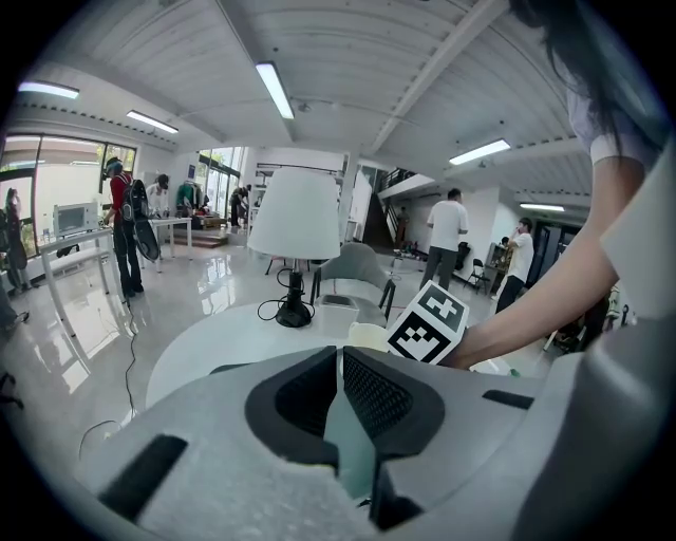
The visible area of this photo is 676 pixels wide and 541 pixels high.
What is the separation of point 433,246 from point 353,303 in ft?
7.11

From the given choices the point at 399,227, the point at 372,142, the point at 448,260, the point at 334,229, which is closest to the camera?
the point at 334,229

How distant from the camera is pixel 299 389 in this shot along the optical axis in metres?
0.07

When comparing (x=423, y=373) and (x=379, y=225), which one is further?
(x=379, y=225)

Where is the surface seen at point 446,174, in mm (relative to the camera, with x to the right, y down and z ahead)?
(2758, -2409, 3262)

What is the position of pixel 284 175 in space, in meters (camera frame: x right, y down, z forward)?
(-0.101, -0.178, 0.271)

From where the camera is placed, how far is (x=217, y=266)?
226.5 cm

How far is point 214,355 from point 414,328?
353 millimetres

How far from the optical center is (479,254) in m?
3.39

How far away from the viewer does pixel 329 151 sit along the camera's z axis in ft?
10.47

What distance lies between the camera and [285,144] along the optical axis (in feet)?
10.01

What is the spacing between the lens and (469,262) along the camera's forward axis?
11.903 feet

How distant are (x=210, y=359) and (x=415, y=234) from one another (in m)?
6.13

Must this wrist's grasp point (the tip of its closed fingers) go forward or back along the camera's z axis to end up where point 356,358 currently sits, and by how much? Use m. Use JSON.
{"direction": "back", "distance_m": 0.022}

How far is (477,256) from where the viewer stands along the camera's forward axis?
3.41m

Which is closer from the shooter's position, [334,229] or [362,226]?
[334,229]

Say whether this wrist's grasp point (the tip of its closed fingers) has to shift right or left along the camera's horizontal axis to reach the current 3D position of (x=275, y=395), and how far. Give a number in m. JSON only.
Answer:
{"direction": "left", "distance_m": 0.034}

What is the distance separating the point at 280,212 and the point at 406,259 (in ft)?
13.89

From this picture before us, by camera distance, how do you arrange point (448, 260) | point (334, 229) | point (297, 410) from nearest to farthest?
point (297, 410)
point (334, 229)
point (448, 260)

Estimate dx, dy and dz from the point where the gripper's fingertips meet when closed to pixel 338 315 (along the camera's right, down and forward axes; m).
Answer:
(-0.007, 0.054, 0.253)

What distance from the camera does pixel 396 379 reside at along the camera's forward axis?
0.06 metres

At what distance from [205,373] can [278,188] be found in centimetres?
36.3

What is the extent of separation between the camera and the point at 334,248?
1.100 feet

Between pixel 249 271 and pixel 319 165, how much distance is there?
139.86 inches

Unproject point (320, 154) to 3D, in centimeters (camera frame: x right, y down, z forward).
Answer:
(-49.5, -327.1, 397.7)

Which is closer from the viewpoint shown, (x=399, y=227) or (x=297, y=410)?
(x=297, y=410)

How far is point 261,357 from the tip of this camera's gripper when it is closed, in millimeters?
254
